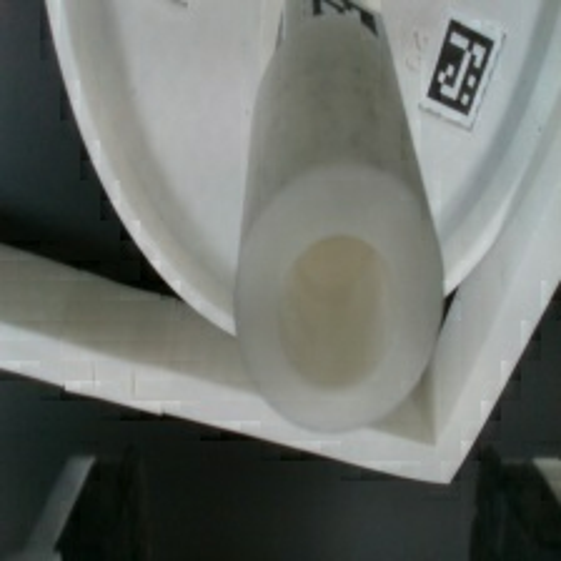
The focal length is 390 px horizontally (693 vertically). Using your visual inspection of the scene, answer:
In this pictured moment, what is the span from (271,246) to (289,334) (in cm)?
1.6

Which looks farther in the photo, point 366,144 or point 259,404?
point 259,404

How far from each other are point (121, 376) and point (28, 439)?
4.67 inches

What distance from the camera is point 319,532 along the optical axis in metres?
0.314

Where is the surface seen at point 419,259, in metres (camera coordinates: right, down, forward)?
(0.026, -0.002, 0.075)

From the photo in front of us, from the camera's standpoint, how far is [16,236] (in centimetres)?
20.5

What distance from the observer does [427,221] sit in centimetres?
7.3

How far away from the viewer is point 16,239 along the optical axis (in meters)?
0.206

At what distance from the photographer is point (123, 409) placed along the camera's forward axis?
0.844ft

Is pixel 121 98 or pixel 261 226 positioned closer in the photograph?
pixel 261 226

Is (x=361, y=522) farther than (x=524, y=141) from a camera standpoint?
Yes

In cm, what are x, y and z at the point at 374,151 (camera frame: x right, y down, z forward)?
(1.6, -1.3, 7.1)

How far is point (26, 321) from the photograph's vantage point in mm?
193

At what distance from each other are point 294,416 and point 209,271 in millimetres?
123

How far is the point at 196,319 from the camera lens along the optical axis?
21.1 centimetres

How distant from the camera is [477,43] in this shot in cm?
16.3

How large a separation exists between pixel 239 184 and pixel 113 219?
0.066 meters

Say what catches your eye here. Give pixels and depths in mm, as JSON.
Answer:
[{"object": "disc", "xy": [189, 113], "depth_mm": 175}]
